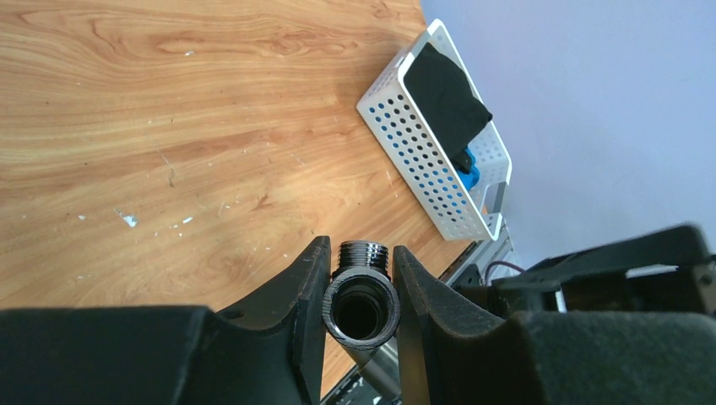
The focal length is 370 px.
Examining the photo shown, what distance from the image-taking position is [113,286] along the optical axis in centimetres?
25.0

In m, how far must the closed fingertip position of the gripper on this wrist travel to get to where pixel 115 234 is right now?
0.206

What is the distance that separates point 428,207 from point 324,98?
230 millimetres

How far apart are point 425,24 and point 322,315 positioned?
73.4cm

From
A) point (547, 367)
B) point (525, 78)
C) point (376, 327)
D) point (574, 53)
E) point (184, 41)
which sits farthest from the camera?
point (525, 78)

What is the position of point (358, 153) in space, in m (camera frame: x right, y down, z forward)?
(-0.008, -0.069, 0.478)

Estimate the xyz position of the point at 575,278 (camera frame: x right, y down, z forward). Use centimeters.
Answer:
(14.5, 5.0, 24.9)

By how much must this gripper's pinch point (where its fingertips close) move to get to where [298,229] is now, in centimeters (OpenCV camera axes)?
(-6.8, 0.6, 23.0)

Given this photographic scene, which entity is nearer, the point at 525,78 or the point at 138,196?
the point at 138,196

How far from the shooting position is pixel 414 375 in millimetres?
78

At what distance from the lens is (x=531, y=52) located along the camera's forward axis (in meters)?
0.688

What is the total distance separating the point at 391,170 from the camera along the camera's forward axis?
1.726 ft

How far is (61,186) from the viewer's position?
0.238 metres

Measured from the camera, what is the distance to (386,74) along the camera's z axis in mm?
506

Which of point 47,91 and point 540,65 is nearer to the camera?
point 47,91

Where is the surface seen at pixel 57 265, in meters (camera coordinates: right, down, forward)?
(-0.195, 0.038, 0.229)

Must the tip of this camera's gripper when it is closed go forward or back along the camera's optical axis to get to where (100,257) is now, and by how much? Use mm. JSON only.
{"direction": "forward", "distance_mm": 98}

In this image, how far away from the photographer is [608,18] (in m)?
0.609

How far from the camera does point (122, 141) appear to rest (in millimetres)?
270

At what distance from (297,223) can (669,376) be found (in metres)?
0.363

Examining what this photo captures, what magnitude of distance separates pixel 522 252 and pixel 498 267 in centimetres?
10.6

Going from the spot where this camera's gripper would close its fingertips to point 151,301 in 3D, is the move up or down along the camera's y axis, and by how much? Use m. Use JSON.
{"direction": "down", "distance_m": 0.052}

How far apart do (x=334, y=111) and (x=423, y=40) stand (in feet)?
0.551

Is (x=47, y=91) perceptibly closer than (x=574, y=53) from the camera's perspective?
Yes

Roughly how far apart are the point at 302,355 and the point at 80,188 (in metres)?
0.253

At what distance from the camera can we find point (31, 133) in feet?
0.761

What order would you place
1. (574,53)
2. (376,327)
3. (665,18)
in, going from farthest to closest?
(574,53)
(665,18)
(376,327)
